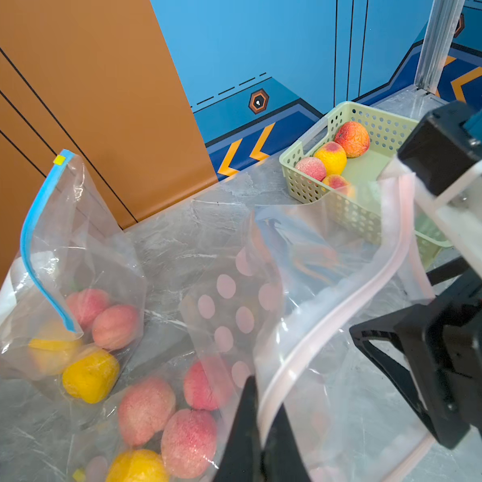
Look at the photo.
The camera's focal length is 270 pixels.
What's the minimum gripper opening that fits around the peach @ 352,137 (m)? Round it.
about 0.05 m
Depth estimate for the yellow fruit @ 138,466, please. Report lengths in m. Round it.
about 0.29 m
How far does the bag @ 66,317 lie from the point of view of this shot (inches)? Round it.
about 10 in
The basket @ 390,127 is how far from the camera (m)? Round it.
about 0.51 m
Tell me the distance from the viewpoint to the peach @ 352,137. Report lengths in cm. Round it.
about 52 cm
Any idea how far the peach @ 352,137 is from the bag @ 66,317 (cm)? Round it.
about 51 cm
